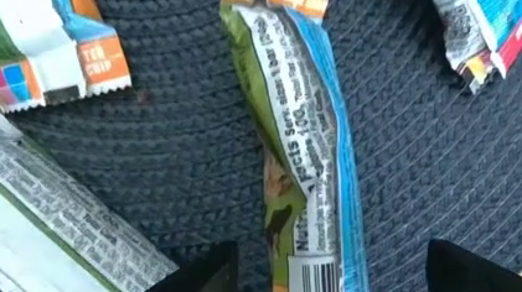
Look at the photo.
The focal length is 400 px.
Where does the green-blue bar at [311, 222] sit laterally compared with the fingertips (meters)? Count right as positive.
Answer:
-0.007
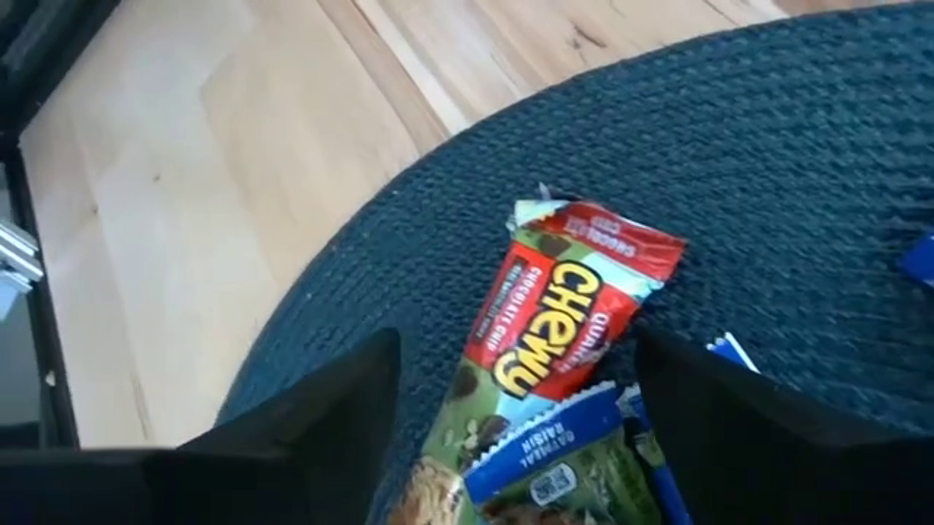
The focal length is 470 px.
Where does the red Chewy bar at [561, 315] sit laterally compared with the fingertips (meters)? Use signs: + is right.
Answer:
0.009
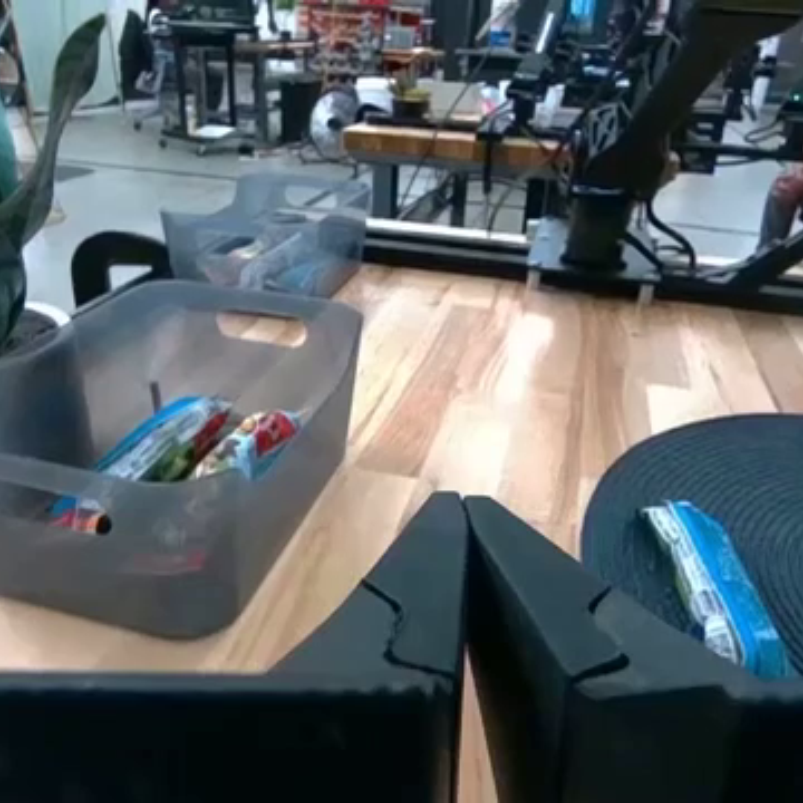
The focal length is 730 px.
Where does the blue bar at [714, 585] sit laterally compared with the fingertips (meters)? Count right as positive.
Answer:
0.117
